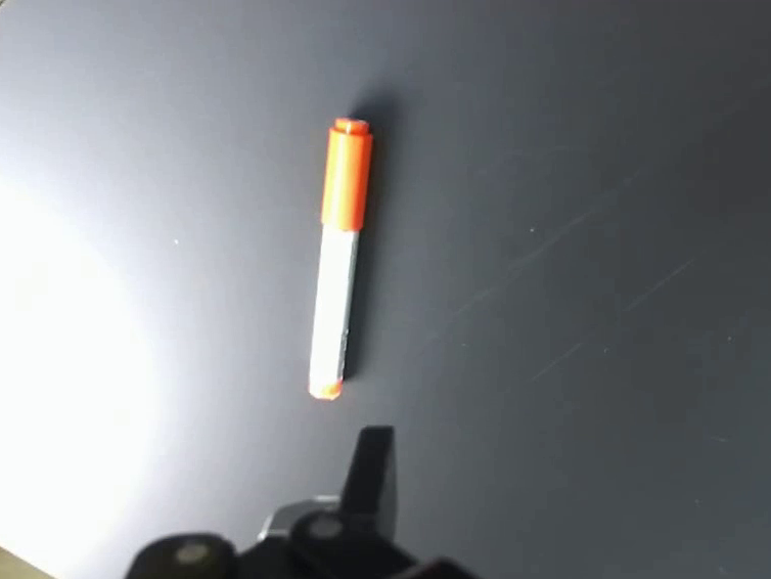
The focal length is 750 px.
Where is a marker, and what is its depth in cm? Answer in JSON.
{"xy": [350, 134], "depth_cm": 33.8}
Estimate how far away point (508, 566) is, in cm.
47.6
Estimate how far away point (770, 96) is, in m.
0.365
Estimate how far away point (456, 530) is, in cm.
46.0
